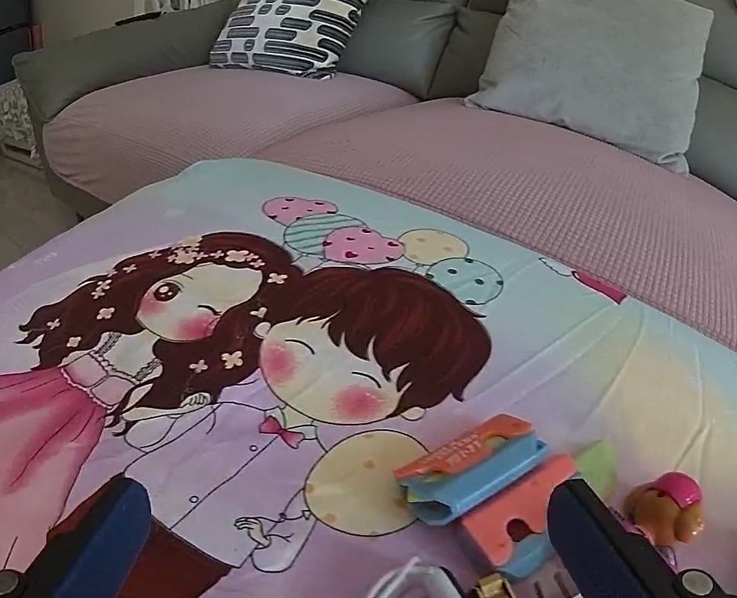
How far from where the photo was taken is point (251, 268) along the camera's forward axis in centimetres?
33.9

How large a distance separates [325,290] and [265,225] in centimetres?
10.3

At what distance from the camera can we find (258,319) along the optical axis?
11.70 inches

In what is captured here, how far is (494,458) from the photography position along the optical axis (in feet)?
0.661

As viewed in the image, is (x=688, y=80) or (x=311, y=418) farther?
(x=688, y=80)

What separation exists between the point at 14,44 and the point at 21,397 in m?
3.862

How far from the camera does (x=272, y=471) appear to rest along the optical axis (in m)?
0.223

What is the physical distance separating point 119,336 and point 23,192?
2.235 meters

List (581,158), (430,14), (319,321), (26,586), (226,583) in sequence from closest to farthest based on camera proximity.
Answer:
1. (26,586)
2. (226,583)
3. (319,321)
4. (581,158)
5. (430,14)

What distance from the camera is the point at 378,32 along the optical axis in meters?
0.971

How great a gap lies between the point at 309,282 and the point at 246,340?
0.223 ft

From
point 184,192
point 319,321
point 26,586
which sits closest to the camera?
point 26,586

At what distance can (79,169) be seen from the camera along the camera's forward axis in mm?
900

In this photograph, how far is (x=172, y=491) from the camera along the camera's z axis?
8.08 inches

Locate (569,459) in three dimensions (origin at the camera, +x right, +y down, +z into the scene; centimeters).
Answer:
(10.2, 7.8, 21.2)

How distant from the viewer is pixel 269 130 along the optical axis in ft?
2.271

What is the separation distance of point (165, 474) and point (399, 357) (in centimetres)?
15.0

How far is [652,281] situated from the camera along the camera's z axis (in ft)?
1.288

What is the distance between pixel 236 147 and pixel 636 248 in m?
0.551

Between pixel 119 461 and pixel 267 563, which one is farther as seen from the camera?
pixel 119 461

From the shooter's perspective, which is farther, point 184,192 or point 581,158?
point 581,158

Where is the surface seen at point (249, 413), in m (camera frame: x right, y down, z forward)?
(-0.067, 0.063, 0.252)

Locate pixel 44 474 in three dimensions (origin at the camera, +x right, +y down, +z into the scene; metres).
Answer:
(-0.175, 0.091, 0.197)
